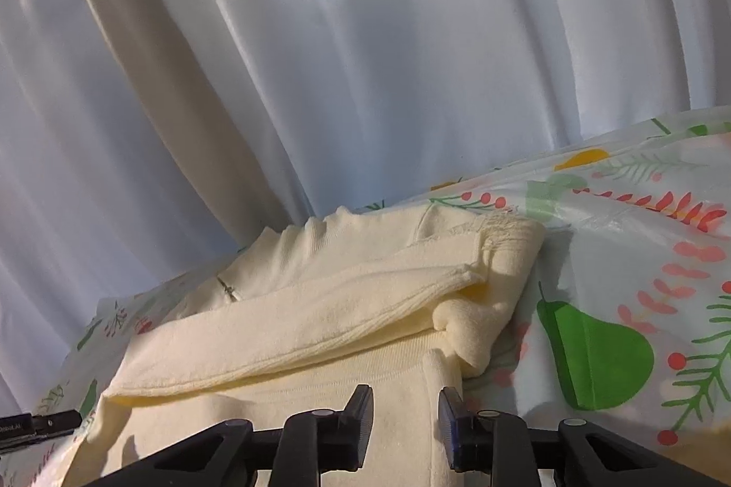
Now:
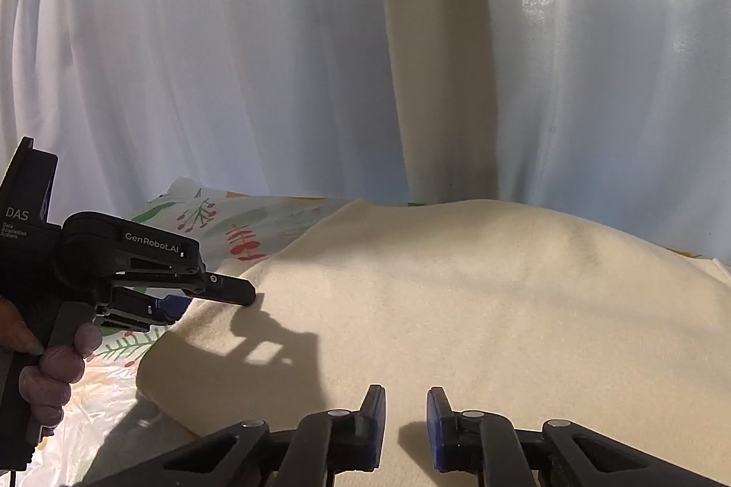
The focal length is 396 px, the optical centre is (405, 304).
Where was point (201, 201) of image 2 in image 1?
[117, 310]
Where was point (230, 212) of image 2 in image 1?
[134, 309]
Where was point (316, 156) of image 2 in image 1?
[172, 245]
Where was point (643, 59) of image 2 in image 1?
[326, 66]
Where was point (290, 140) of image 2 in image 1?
[152, 241]
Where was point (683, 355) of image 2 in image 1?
[367, 272]
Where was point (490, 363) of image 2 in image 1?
[247, 333]
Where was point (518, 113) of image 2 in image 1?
[270, 153]
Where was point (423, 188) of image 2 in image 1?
[243, 235]
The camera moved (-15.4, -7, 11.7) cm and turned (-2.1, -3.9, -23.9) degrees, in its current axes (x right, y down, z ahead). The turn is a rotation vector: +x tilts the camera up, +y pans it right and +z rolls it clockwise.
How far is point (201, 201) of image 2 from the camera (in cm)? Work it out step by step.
Match in image 1: (117, 310)
Lens distortion: too large to triangulate
Estimated depth ≈ 50.6 cm
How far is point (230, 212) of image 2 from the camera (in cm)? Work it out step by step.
Match in image 1: (134, 309)
Lens distortion: too large to triangulate
Estimated depth ≈ 45.4 cm
